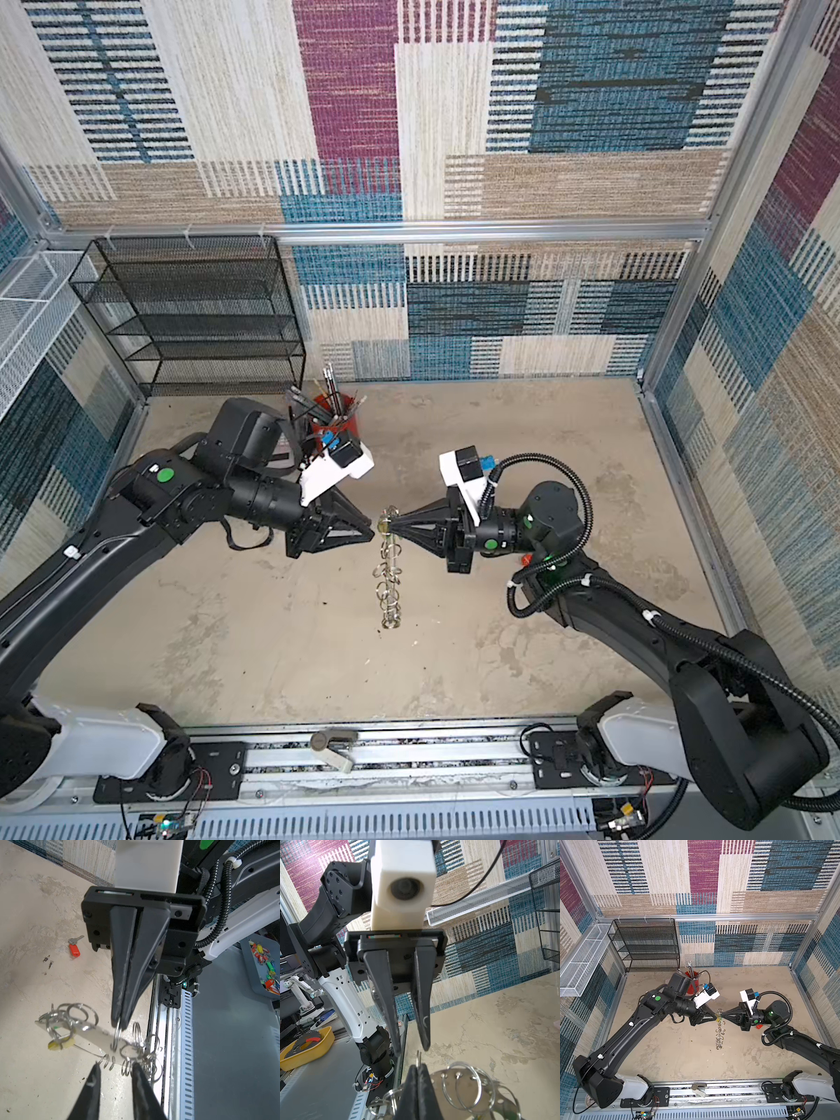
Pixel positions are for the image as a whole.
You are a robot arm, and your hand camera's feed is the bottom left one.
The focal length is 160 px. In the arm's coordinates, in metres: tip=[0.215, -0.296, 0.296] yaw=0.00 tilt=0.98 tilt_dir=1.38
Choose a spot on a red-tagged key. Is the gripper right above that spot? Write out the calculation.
Red-tagged key: pixel (74, 946)
Spot straight below the gripper: (76, 1070)
Error right in the picture ≈ -0.035 m
Error up in the picture ≈ 0.290 m
Picture right, in the arm's axes = (cos(yaw), sin(yaw)) = (cos(0.00), sin(0.00)) = (1.000, 0.000)
Picture up, in the arm's axes = (-sin(yaw), cos(yaw)) = (0.000, 1.000)
Move = error right · picture right + error up · picture up = -0.035 · (1.000, 0.000) + 0.290 · (0.000, 1.000) = (-0.035, 0.290) m
Target = tip + move = (0.215, -0.296) + (-0.035, 0.290) = (0.180, -0.006) m
Distance to move = √((-0.035)² + 0.290²) = 0.292 m
Lined up (within 0.02 m)? 0.292 ≥ 0.02, so no
